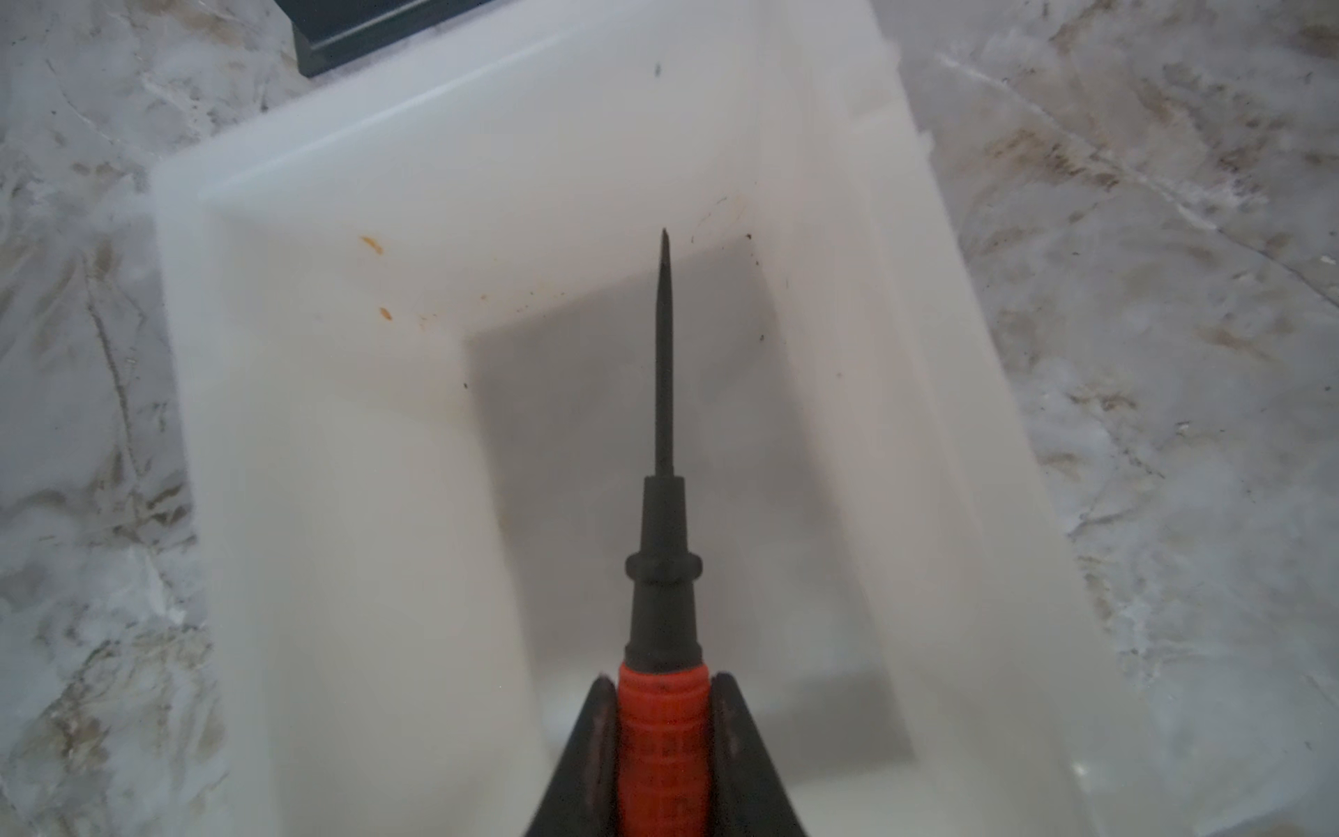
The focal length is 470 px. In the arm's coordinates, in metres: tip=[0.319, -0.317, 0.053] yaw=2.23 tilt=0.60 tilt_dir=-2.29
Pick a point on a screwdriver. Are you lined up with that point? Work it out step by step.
Screwdriver: at (663, 579)
Going straight down, the gripper lands at: (676, 646)
Error right in the image ~ 0.003 m
Error up in the image ~ 0.025 m
Image right, in the arm's axes = (cos(yaw), sin(yaw)) = (cos(2.23), sin(2.23)) = (-0.612, 0.790)
Image up, in the arm's axes = (-sin(yaw), cos(yaw)) = (-0.790, -0.612)
Move = error right * image right + error up * image up = 0.003 * (-0.612, 0.790) + 0.025 * (-0.790, -0.612) = (-0.022, -0.013) m
Goal = tip + move = (0.319, -0.317) + (-0.022, -0.013) = (0.297, -0.330) m
Length of the move = sqrt((-0.022)**2 + (-0.013)**2) = 0.026 m
Lined up (within 0.02 m)? 0.026 >= 0.02, so no
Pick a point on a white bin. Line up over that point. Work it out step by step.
White bin: at (326, 434)
Going straight down, the gripper lands at: (676, 646)
Error right in the image ~ -0.062 m
Error up in the image ~ 0.051 m
Image right, in the arm's axes = (cos(yaw), sin(yaw)) = (cos(2.23), sin(2.23)) = (-0.612, 0.790)
Image up, in the arm's axes = (-sin(yaw), cos(yaw)) = (-0.790, -0.612)
Move = error right * image right + error up * image up = -0.062 * (-0.612, 0.790) + 0.051 * (-0.790, -0.612) = (-0.002, -0.080) m
Goal = tip + move = (0.319, -0.317) + (-0.002, -0.080) = (0.317, -0.397) m
Length of the move = sqrt((-0.002)**2 + (-0.080)**2) = 0.080 m
Lined up already (within 0.02 m)? 0.080 >= 0.02, so no
